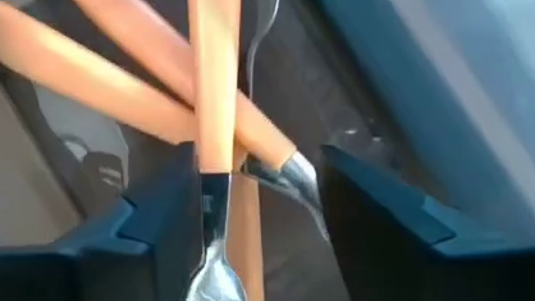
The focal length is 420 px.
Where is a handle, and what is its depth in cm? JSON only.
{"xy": [24, 44], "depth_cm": 13.9}
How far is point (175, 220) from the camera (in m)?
0.073
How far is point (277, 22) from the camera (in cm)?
16.5
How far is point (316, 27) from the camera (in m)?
0.167
